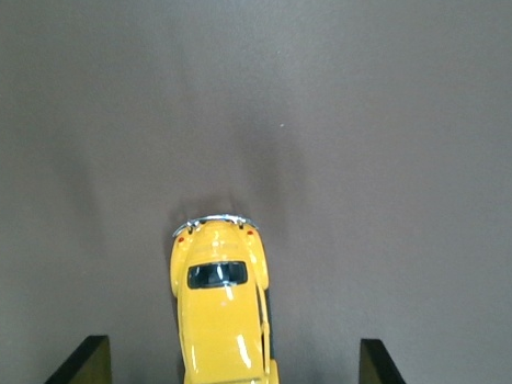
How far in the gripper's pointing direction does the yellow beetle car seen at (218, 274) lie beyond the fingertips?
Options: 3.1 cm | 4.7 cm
3.1 cm
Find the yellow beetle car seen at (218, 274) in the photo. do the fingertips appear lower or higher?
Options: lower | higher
lower
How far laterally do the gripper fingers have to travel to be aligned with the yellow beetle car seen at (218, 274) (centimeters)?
1.1 cm left
